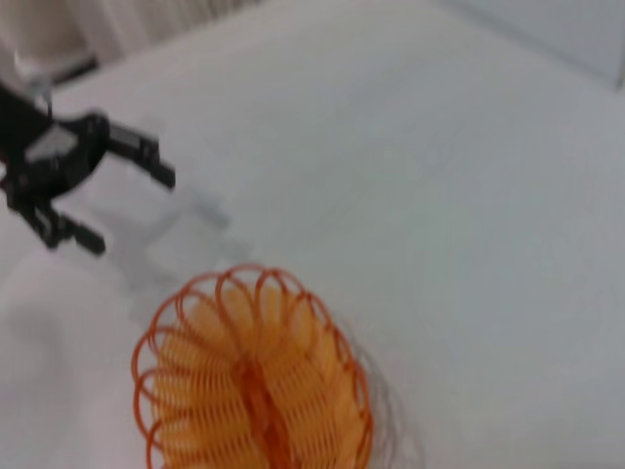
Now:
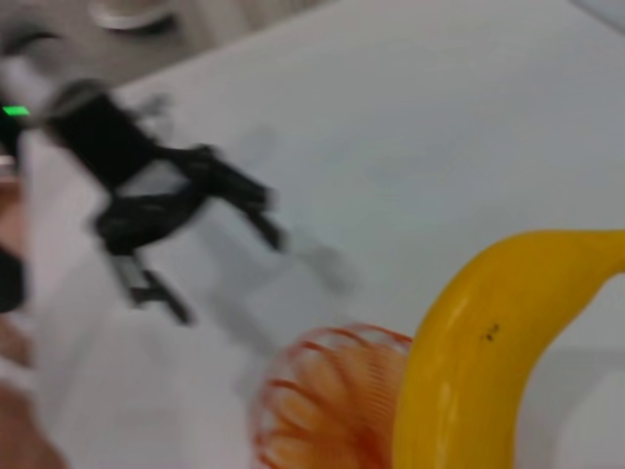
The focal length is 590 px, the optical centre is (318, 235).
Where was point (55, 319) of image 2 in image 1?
out of view
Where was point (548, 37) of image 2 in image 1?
[388, 17]
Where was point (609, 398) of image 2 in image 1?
[443, 299]
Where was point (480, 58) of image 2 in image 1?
[331, 39]
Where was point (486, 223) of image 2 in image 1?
[339, 175]
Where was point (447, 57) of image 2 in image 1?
[302, 41]
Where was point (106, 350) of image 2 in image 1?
out of view
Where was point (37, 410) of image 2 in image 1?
out of view
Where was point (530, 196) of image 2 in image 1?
[376, 149]
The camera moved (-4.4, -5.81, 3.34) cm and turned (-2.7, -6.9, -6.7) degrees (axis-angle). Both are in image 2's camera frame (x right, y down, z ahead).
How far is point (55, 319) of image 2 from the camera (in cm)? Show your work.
In image 1: out of view, so can't triangulate
Depth ≈ 49.3 cm
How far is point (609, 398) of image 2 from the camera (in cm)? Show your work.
In image 1: (443, 299)
Lens distortion: small
With the camera's turn undone = (443, 299) rotated by (2.7, 6.9, 6.7) degrees = (512, 291)
Parallax in y = 291 − 398 = -107 px
Pixels from centre = 291 − 235 = 56 px
Depth = (focal length × move down − pixels from centre × move ahead) ÷ parallax = (590 × (-5.81) − 56 × 3.34) ÷ (-107) = (-3427.9 − 187.04) ÷ (-107) = -3614.94 ÷ (-107) = 33.8 cm
